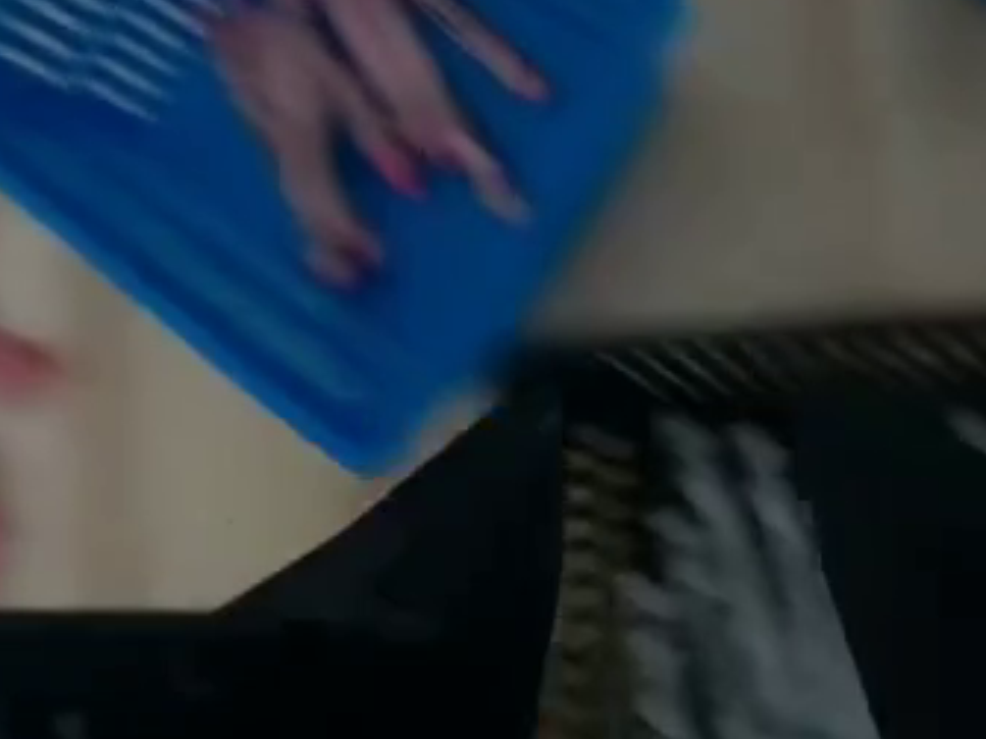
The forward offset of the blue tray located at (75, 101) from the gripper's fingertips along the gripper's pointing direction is 15.0 centimetres.
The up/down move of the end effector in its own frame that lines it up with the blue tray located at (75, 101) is 1.0 centimetres up.
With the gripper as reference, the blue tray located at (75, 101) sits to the left.
